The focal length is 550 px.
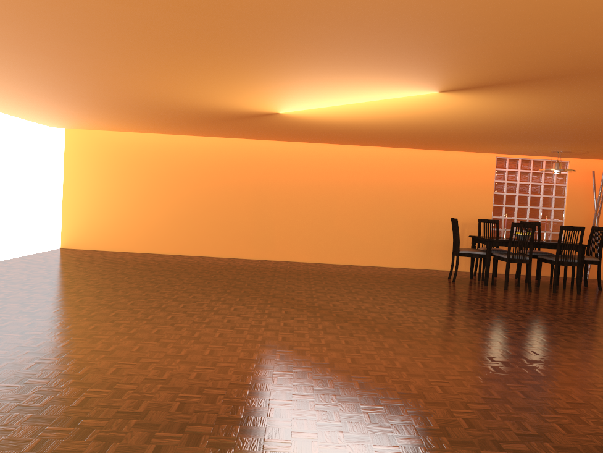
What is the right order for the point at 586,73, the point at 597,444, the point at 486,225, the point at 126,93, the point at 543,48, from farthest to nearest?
the point at 486,225, the point at 126,93, the point at 586,73, the point at 543,48, the point at 597,444

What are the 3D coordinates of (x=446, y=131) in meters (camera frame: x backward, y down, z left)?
(-5.64, -0.98, -1.49)

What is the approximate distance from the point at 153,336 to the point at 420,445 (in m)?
1.97

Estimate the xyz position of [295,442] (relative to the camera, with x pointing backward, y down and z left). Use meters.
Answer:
(-2.11, 0.83, 0.02)

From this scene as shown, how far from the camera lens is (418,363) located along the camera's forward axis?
3.28 meters

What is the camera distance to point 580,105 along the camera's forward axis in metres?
3.90

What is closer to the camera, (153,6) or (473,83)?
(153,6)

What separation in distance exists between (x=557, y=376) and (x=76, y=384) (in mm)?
2616

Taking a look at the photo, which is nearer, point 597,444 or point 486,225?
point 597,444

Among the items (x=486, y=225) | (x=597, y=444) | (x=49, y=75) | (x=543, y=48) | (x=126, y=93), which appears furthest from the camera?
(x=486, y=225)

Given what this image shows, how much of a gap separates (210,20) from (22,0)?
0.79 metres

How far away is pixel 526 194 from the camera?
8.08 metres

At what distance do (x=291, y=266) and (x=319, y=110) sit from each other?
318 centimetres

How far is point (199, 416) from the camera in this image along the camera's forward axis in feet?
7.57

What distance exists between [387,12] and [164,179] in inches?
246

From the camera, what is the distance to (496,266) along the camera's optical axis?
7.58 m

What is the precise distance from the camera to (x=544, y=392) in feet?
9.43

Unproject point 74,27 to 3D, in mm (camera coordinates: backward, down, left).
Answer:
(-2691, -982, 1122)

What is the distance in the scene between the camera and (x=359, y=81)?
139 inches

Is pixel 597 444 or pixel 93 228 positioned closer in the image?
pixel 597 444

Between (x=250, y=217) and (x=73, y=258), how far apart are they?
2471 mm

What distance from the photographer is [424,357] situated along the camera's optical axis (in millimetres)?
3405

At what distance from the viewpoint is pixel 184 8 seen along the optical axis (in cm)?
233
